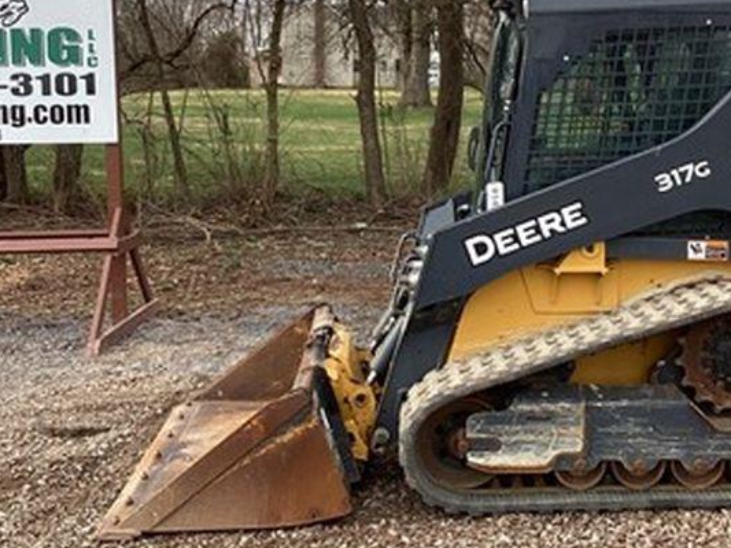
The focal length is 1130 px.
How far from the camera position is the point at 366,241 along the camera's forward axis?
469 inches

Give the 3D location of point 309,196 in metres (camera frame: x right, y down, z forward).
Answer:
(-0.66, -0.93, 13.50)

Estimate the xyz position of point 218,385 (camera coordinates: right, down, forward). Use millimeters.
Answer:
(-686, 523, 5438)

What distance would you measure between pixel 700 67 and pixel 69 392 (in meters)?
4.00

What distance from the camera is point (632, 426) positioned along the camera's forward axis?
4279 mm

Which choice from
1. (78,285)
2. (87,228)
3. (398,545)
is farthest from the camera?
(87,228)

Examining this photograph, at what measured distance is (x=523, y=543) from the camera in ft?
13.2

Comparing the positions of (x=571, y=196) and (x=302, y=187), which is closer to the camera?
(x=571, y=196)

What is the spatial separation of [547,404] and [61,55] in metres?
4.96

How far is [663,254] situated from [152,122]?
9296mm

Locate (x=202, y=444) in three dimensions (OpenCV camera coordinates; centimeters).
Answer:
(-66, 69, 470)

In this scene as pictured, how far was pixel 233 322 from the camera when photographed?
845cm

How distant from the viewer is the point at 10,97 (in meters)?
7.92

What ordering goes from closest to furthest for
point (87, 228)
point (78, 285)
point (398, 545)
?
point (398, 545) → point (78, 285) → point (87, 228)

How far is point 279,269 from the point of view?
1058 centimetres

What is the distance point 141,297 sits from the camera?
8.97m

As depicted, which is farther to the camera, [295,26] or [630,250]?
[295,26]

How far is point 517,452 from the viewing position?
14.0 ft

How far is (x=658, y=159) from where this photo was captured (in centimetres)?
435

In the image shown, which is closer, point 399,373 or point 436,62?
point 399,373

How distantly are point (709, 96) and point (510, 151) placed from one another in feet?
2.73

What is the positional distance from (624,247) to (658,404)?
645mm

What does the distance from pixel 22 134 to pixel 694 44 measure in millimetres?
5127
